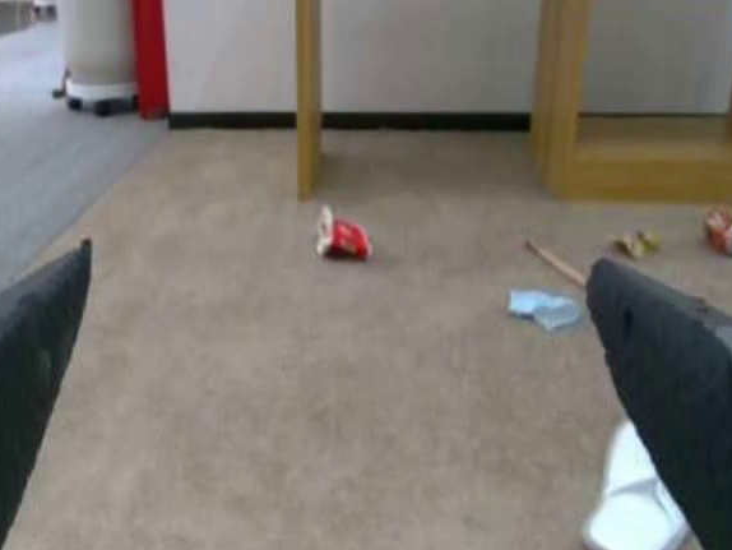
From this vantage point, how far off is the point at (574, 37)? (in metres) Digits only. 1.499
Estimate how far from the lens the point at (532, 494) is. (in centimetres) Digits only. 76.7
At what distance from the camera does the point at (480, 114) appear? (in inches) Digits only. 82.9
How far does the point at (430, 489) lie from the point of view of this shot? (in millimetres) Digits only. 766
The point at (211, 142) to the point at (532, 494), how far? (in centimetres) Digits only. 150.3
